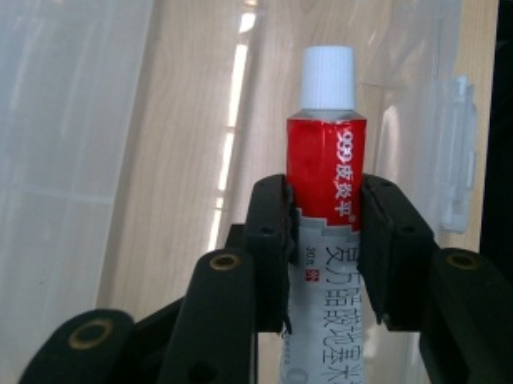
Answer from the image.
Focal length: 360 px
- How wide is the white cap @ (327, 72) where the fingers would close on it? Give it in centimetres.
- about 1.4 centimetres
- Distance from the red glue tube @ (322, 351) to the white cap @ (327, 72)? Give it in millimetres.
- about 79 millimetres
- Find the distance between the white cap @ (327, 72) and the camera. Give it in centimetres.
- about 9.9 centimetres
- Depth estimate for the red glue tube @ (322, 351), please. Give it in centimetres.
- about 10.3 centimetres
